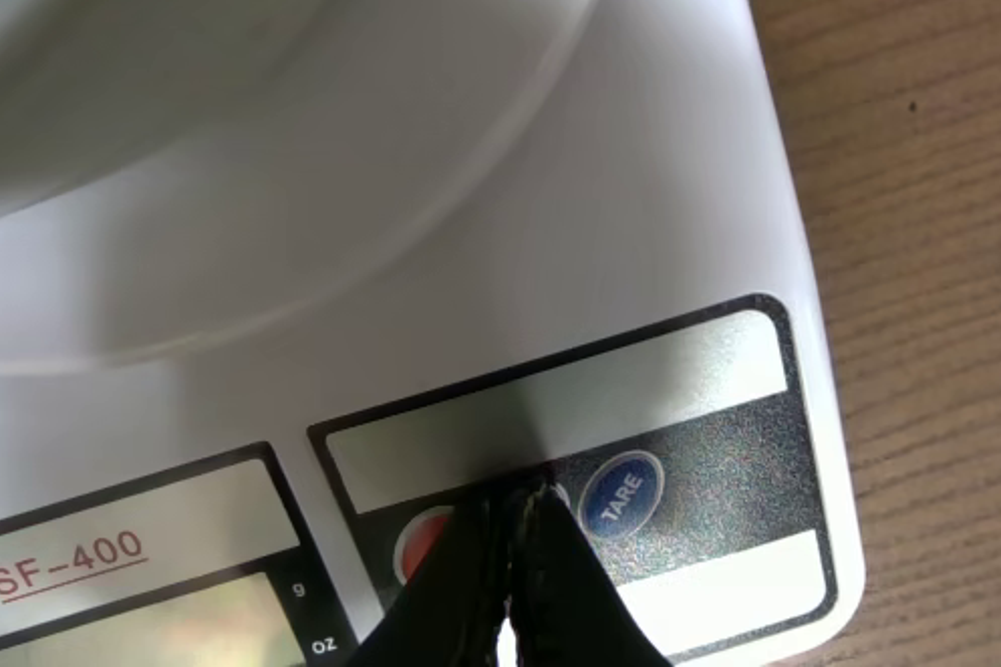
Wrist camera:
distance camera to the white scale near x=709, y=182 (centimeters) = 8.7
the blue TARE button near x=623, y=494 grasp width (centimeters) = 1.1
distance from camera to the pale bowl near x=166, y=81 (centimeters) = 8.0
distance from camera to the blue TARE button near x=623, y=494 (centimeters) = 9.5
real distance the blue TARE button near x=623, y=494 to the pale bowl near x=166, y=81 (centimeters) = 8.2
